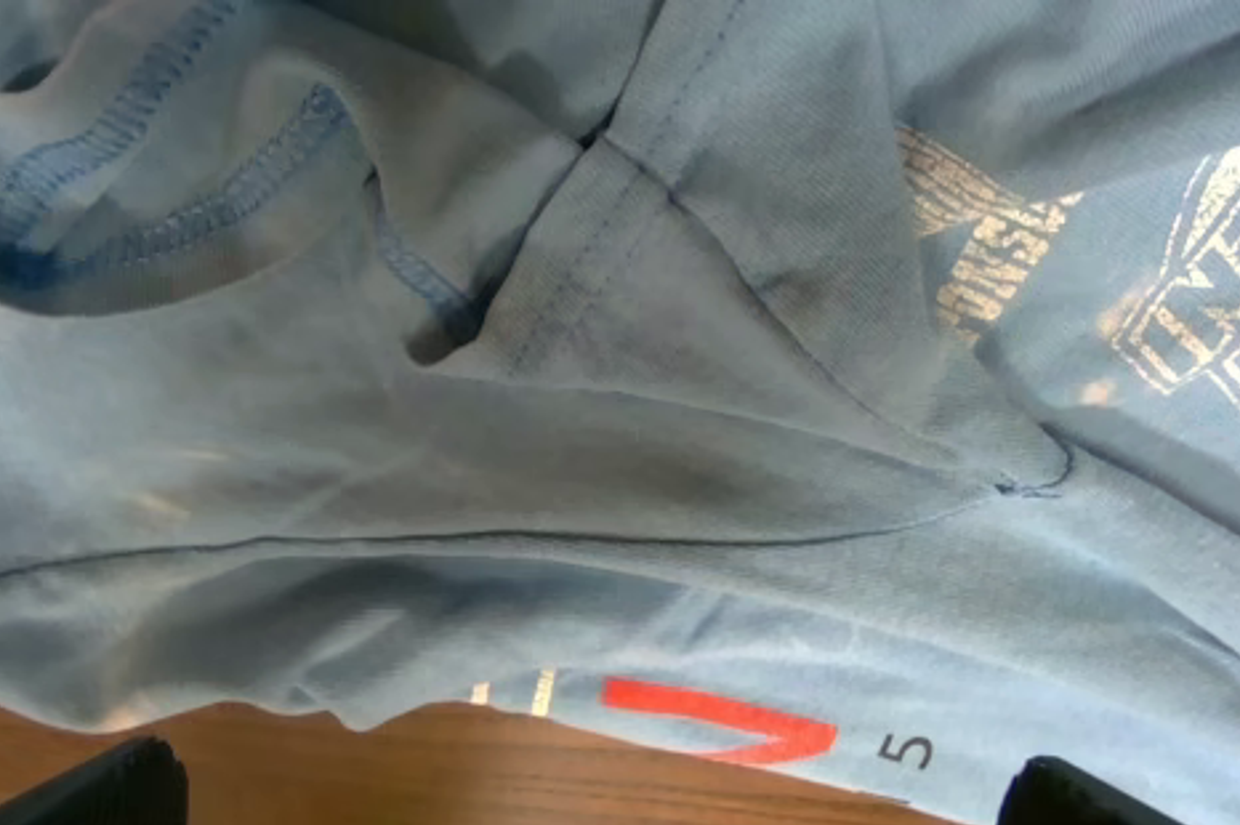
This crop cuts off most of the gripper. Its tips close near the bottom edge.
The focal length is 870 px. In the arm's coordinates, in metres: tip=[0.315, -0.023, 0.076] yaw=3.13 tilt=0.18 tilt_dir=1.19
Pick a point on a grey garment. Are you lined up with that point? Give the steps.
Grey garment: at (344, 400)
Spot straight below the gripper: (627, 400)
Gap right in the picture ~ -0.054 m
Gap up in the picture ~ -0.003 m
Picture right, in the arm's axes = (cos(yaw), sin(yaw)) = (cos(3.13), sin(3.13)) = (-1.000, 0.012)
Picture up, in the arm's axes = (-sin(yaw), cos(yaw)) = (-0.012, -1.000)
Move = gap right * picture right + gap up * picture up = -0.054 * (-1.000, 0.012) + (-0.003) * (-0.012, -1.000) = (0.054, 0.002) m
New position = tip + move = (0.315, -0.023) + (0.054, 0.002) = (0.369, -0.021) m
Length of the move = sqrt(0.054**2 + 0.002**2) = 0.054 m
Lined up (within 0.02 m)? 0.054 >= 0.02, so no
